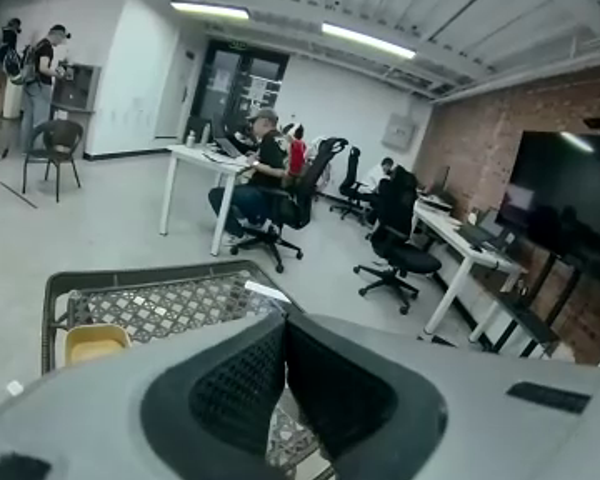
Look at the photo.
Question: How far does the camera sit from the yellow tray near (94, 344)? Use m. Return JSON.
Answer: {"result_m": 0.38}

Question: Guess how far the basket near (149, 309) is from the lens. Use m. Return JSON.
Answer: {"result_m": 0.54}

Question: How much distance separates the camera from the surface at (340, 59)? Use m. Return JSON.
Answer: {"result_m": 3.72}

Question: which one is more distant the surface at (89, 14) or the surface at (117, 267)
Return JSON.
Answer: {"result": "surface at (89, 14)"}

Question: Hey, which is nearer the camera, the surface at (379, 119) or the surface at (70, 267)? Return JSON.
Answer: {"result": "surface at (70, 267)"}

